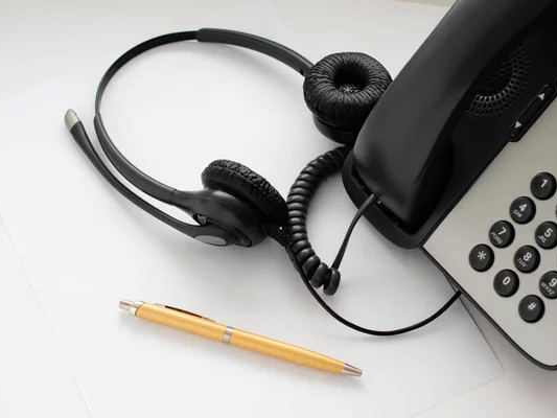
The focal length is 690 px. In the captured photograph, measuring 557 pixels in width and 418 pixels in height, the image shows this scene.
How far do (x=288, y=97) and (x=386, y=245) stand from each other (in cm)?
19

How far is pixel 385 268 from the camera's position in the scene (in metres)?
0.59

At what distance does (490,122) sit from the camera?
1.80 feet

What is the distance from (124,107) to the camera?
0.68m

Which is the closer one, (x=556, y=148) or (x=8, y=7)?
(x=556, y=148)

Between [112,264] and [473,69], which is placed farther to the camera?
[112,264]

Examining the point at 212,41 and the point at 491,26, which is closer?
the point at 491,26

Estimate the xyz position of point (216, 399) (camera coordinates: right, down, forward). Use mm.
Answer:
(-47, 144, 522)

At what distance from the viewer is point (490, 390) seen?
0.53 meters

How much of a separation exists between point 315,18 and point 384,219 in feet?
0.88

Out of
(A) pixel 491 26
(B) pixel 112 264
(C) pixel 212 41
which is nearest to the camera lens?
(A) pixel 491 26

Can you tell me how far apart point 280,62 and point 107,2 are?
201 millimetres

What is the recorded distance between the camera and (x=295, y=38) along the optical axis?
73 centimetres

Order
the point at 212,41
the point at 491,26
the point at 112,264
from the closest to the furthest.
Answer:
the point at 491,26, the point at 112,264, the point at 212,41

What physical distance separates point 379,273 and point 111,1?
0.42 metres

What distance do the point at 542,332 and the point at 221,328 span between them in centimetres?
25

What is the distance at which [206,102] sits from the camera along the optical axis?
2.24 feet

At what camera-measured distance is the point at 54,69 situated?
2.29ft

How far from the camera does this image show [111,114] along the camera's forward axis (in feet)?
2.21

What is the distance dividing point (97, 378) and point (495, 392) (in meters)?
0.31

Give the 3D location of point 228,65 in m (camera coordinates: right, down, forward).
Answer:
(-0.05, -0.15, 0.71)

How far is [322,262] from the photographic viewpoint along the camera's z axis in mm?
579

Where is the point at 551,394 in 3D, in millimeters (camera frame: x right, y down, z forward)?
(212, 144, 531)
